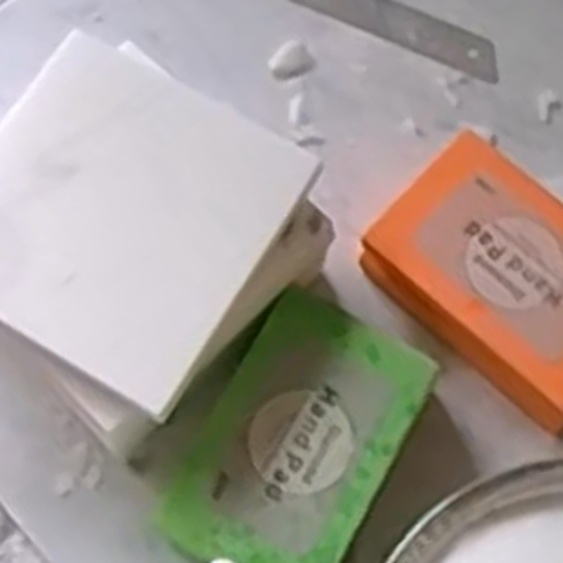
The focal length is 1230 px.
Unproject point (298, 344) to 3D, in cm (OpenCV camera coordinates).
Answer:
(0.6, 2.1, 41.7)

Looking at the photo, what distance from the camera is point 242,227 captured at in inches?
15.58

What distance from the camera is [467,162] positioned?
1.444ft

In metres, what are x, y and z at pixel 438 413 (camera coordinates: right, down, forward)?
(0.055, 0.046, 0.440)

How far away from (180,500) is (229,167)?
109mm

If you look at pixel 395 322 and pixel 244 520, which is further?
pixel 395 322

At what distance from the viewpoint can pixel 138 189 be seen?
0.404 metres

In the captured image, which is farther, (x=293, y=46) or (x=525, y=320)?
(x=293, y=46)

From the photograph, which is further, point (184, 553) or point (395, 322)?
point (395, 322)

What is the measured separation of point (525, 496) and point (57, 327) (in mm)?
157

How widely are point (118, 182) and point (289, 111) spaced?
0.099 meters

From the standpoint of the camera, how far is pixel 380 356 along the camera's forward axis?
0.415 m

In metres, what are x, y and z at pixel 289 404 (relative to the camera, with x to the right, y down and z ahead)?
(0.003, 0.040, 0.411)

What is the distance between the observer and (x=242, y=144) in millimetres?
406

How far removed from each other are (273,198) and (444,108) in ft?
0.373

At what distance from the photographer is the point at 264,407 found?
410mm

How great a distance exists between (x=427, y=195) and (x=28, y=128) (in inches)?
5.54

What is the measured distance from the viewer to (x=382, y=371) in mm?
413

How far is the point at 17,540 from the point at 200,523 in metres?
0.076

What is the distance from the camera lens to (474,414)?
0.441 metres

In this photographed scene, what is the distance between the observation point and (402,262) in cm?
42.6
